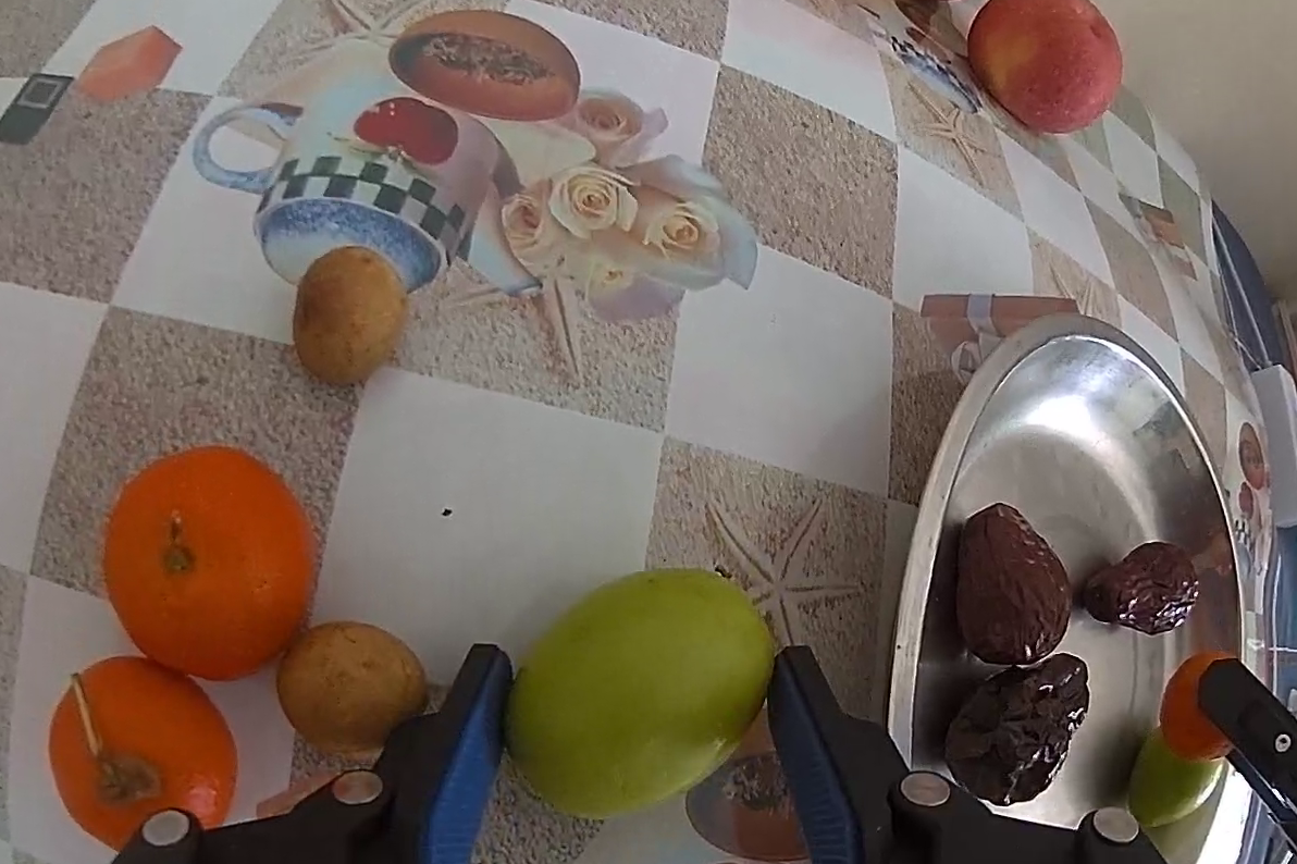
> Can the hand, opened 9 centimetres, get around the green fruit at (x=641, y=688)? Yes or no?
yes
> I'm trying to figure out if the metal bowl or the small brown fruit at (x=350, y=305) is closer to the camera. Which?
the small brown fruit
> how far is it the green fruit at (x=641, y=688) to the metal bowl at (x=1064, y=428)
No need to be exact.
19 centimetres
